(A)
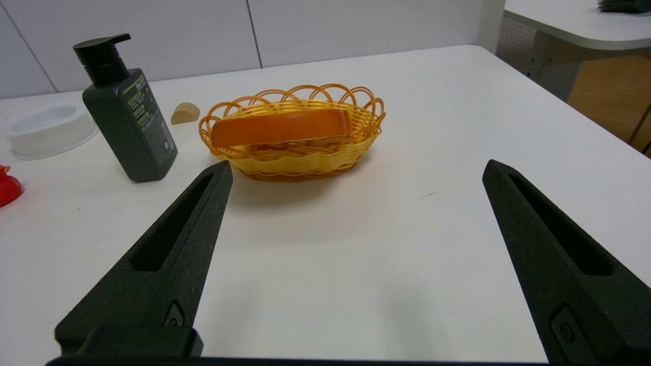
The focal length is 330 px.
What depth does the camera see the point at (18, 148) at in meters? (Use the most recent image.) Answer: about 0.417 m
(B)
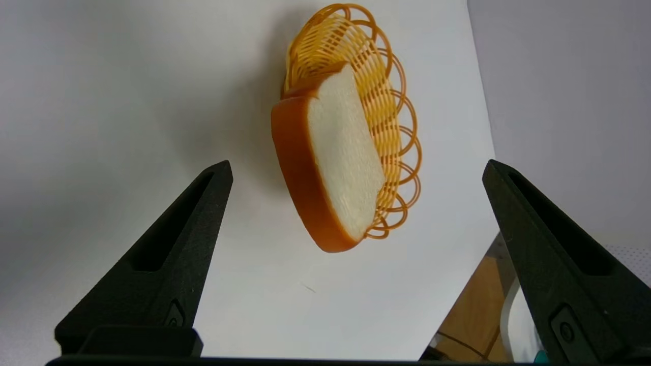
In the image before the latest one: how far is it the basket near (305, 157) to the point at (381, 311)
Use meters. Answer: about 0.139 m
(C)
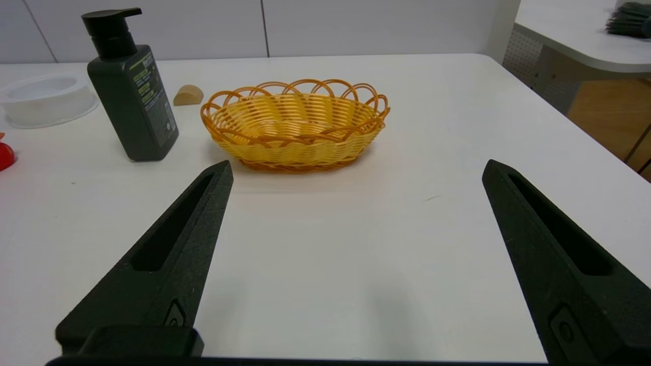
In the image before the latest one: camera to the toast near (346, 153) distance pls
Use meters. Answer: about 0.191 m
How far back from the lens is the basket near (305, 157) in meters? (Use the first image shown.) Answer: about 0.283 m
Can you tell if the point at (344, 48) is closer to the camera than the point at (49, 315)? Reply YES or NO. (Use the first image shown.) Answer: NO
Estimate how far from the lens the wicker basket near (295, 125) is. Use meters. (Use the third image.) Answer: about 0.356 m
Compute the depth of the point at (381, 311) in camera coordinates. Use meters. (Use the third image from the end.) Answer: about 0.203 m
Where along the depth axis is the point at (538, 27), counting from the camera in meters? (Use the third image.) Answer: about 0.713 m
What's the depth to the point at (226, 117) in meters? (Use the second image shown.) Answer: about 0.230 m
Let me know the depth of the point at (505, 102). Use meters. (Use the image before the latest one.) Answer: about 0.503 m
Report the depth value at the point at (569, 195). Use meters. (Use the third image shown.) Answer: about 0.286 m
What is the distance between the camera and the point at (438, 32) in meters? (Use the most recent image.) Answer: about 0.586 m
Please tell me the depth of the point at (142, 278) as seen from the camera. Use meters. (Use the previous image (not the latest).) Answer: about 0.070 m
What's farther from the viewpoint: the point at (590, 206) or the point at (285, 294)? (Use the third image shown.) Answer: the point at (590, 206)
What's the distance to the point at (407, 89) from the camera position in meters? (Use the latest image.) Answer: about 0.481 m
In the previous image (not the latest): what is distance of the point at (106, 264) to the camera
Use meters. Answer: about 0.185 m
